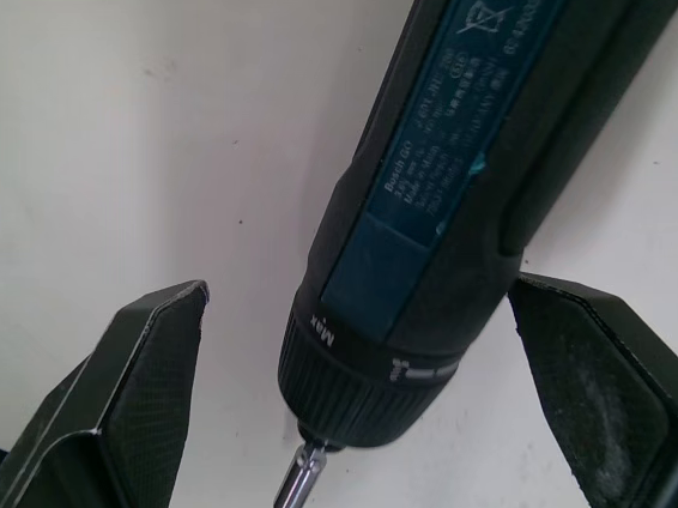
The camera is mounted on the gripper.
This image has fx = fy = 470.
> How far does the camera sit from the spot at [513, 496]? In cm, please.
Its depth is about 15.9 cm.
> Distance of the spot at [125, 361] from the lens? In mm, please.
The camera is 66 mm from the spot at [125, 361].
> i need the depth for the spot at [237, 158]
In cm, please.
Maybe 13.6 cm.
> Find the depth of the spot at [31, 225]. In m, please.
It's roughly 0.173 m from the lens.
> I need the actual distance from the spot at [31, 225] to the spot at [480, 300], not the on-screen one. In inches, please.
About 6.6 in apart.
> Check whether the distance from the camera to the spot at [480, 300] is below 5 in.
yes
